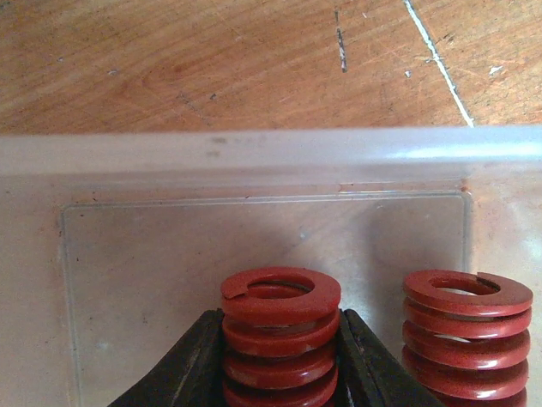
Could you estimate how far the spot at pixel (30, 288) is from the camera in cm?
10.0 cm
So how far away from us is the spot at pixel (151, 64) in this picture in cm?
9.6 cm
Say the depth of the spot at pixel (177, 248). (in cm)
10.0 cm
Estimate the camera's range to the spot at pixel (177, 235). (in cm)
10.0 cm
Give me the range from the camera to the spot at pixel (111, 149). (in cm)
9.8 cm
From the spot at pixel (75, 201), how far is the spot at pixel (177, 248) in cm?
3.2 cm
